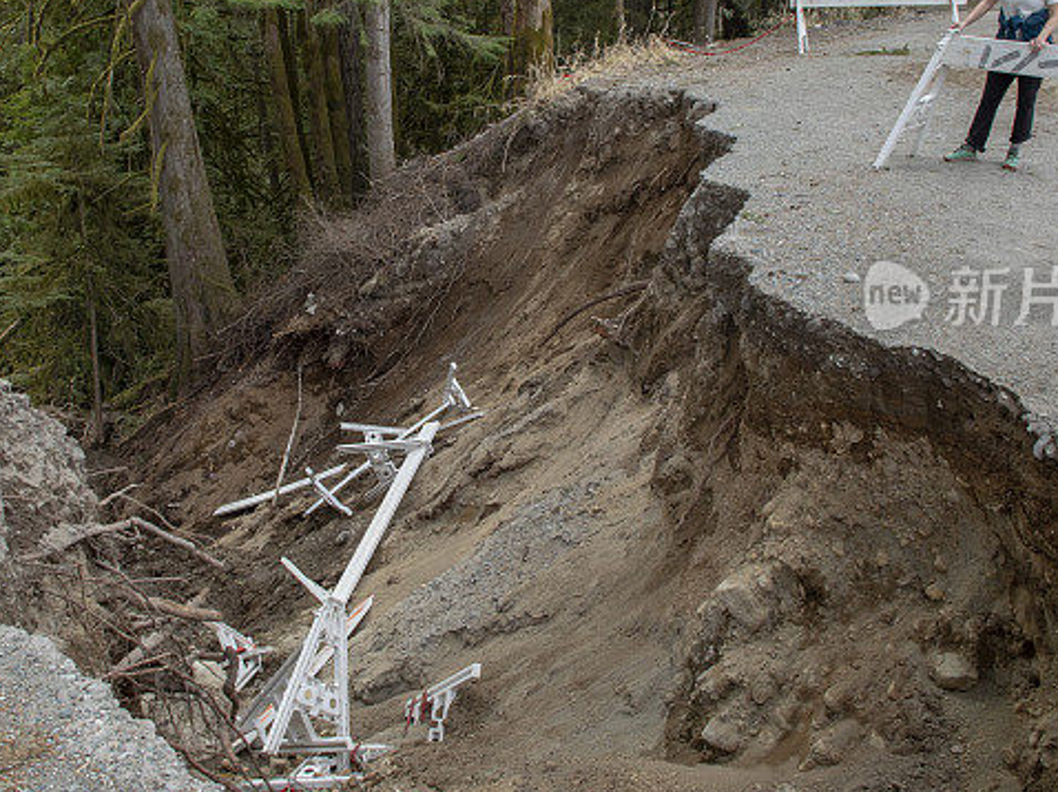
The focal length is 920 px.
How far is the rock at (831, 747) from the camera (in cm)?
379.1
